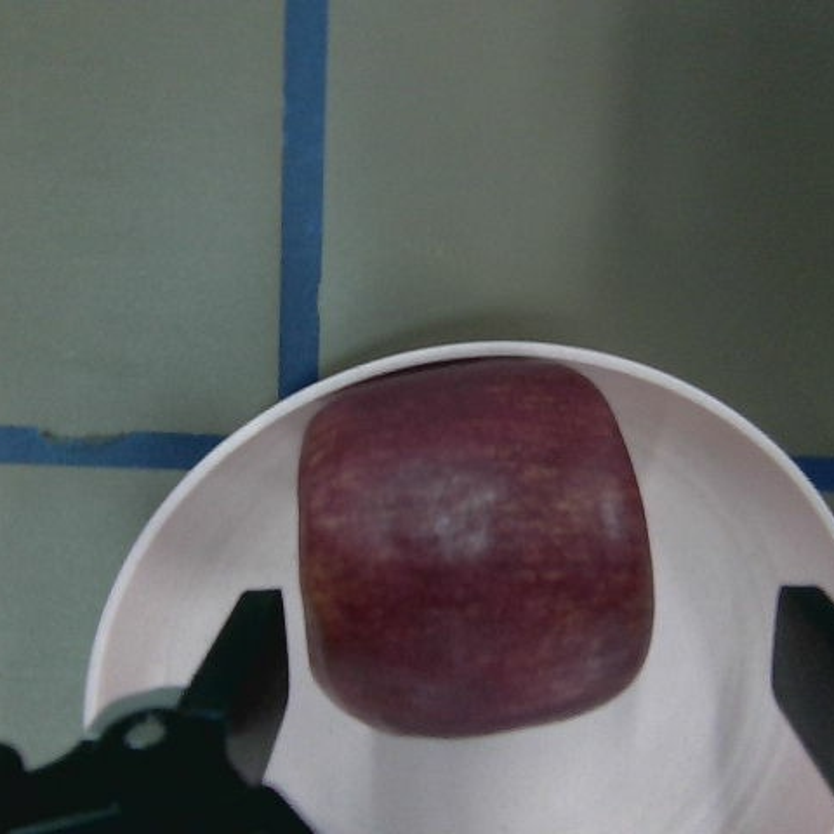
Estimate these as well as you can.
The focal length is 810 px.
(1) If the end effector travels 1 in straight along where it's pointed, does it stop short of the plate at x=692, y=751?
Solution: Yes
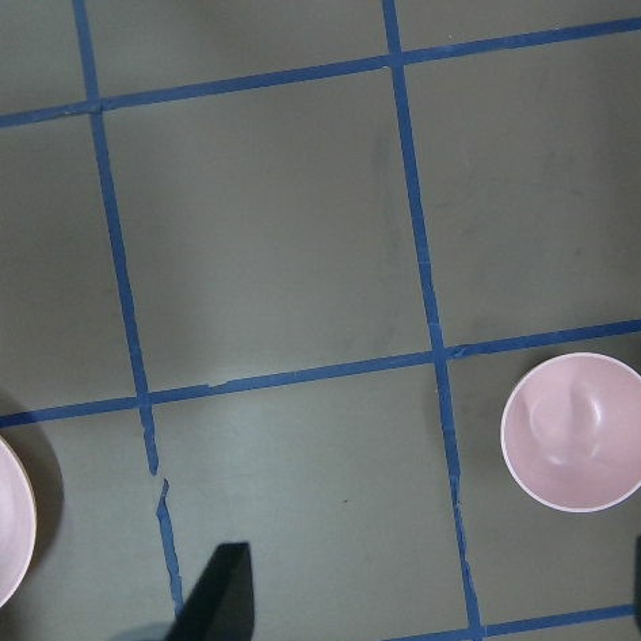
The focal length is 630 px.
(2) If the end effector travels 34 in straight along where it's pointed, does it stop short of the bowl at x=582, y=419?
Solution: No
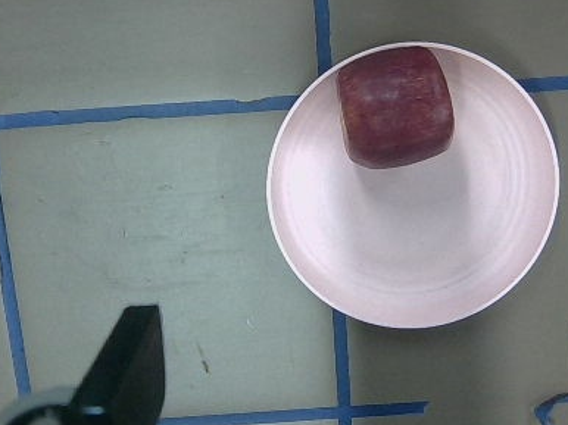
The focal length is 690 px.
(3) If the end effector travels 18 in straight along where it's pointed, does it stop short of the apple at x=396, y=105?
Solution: No
